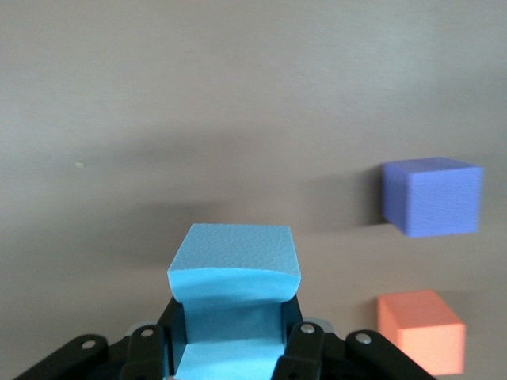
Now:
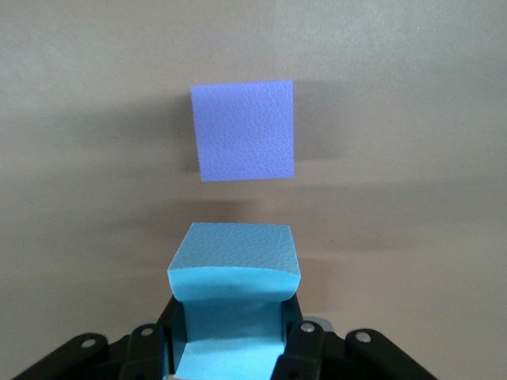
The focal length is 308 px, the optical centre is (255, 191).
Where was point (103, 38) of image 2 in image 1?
[309, 134]
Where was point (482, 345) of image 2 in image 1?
out of view
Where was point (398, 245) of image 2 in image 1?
out of view
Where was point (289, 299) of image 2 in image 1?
on the gripper
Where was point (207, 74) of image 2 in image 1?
[383, 156]
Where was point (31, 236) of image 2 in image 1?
hidden
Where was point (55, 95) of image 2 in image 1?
[266, 175]
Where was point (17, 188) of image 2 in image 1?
hidden
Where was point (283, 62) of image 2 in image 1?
[439, 145]
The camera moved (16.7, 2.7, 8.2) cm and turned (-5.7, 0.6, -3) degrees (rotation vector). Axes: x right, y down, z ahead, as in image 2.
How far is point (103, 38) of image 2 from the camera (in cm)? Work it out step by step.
In image 1: (309, 134)
Lens distortion: small
With the camera's turn undone = (309, 134) rotated by (5.7, -0.6, 3) degrees = (311, 105)
Parallax in x = 311 - 103 = 208 px
Pixels from centre = 311 - 255 = 56 px
Depth = (focal length * move right - pixels from centre * move ahead) / parallax = (308 * 16.7 - 56 * 8.2) / 208 = (5143.6 - 459.2) / 208 = 4684.4 / 208 = 22.5 cm
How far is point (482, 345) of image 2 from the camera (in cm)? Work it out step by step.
In image 1: out of view, so can't triangulate
Estimated depth ≈ 32.0 cm
